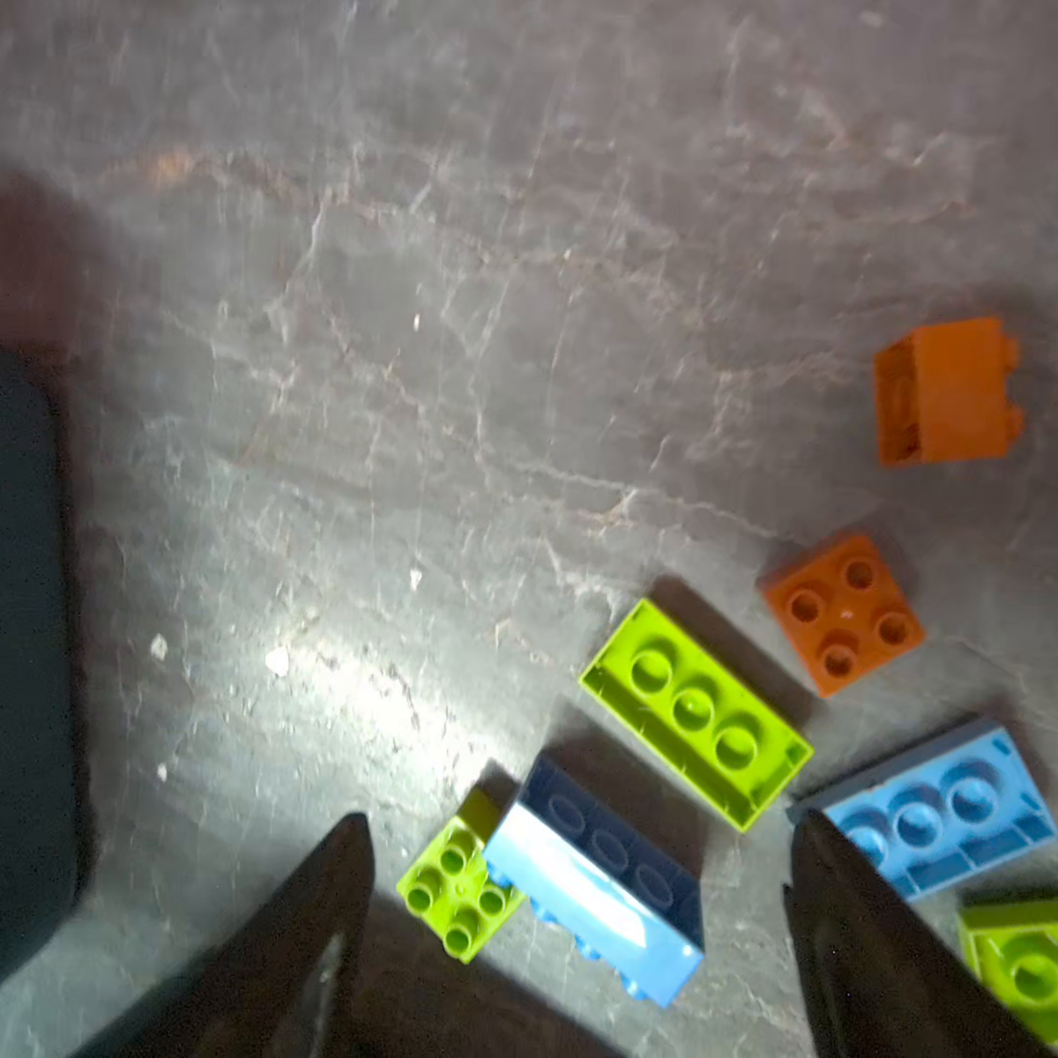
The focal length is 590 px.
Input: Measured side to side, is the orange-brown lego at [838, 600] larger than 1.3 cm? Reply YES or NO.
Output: YES
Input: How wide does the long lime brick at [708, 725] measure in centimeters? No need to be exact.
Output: 3 cm
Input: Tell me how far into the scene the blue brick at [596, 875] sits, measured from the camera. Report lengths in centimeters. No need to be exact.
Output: 16 cm
